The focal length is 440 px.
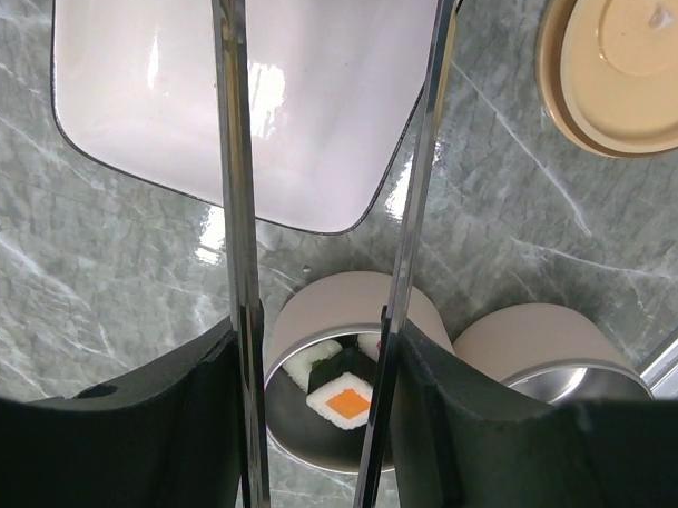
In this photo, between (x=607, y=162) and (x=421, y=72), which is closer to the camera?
(x=421, y=72)

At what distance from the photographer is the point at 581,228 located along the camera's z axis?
0.856 ft

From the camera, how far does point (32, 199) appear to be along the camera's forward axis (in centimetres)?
24.7

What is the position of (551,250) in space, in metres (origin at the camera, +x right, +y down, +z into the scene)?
(0.131, -0.002, 0.268)

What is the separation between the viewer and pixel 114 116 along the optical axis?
7.85 inches

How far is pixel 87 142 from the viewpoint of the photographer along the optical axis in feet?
0.661

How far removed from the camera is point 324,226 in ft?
0.738

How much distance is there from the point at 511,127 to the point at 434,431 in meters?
0.205

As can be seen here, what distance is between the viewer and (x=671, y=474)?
0.099 feet

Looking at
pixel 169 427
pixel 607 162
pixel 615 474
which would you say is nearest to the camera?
pixel 615 474

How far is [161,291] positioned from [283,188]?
0.382ft

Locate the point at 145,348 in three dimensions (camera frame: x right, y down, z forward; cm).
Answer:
(-13.5, 6.6, 30.1)

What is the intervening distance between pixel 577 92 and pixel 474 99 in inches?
1.93

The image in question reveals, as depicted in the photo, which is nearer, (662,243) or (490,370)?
(490,370)

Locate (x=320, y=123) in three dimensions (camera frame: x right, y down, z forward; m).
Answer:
(-0.009, -0.064, 0.216)

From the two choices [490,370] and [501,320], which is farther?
[501,320]

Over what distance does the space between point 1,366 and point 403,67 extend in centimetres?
33.5

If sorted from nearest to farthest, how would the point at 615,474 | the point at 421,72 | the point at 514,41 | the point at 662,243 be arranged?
1. the point at 615,474
2. the point at 421,72
3. the point at 514,41
4. the point at 662,243

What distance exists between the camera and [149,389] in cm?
7.5

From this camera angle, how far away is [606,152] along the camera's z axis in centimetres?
22.5

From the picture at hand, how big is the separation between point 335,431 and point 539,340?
13.9cm

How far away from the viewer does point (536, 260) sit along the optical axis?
0.891ft

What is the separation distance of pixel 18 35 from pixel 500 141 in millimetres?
245
